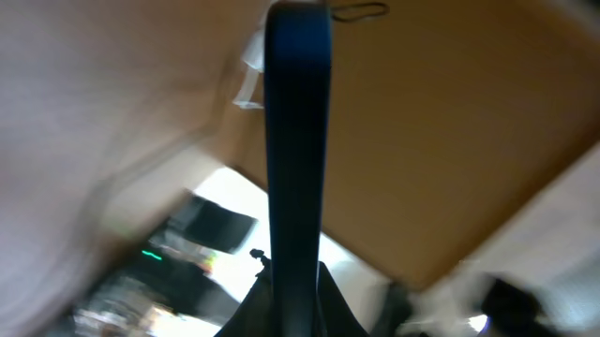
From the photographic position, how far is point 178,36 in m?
0.309

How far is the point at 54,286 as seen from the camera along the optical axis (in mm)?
442

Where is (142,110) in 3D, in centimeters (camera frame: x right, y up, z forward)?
(-17.8, 6.6, 34.0)

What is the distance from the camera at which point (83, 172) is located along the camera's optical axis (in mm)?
314

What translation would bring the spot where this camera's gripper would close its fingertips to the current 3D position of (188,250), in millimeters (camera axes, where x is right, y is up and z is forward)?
(-202, -114, 456)

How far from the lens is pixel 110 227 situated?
0.489 meters

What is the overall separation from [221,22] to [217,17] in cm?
1.9

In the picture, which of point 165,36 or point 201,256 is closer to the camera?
point 165,36

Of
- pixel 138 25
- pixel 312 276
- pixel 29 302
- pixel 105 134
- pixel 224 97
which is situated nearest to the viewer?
pixel 312 276

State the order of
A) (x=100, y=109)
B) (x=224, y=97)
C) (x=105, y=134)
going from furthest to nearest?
(x=224, y=97) > (x=105, y=134) > (x=100, y=109)

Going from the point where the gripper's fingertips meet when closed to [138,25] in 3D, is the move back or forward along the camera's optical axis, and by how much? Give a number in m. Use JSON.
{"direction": "forward", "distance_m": 0.150}

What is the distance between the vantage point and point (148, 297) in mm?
525

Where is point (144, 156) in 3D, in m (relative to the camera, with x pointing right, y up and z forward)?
(-0.222, 0.018, 0.433)

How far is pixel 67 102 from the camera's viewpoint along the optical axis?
8.98 inches

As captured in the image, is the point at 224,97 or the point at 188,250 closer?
the point at 188,250

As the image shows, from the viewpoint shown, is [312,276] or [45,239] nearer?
[312,276]

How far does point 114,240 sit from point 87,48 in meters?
0.437

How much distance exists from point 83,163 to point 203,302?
328mm

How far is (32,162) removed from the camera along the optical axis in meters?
0.237

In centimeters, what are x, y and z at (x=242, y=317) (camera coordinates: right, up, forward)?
(-1.2, -3.0, 6.2)

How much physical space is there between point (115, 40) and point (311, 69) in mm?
253

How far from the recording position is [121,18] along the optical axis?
0.733 feet

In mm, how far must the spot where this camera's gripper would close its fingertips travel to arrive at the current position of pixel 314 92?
67

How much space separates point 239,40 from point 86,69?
11.19 inches

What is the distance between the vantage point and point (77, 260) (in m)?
0.456

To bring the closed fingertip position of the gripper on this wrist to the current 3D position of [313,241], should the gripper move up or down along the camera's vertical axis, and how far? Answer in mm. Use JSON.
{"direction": "up", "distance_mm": 19}

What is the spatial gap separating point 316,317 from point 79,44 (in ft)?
0.776
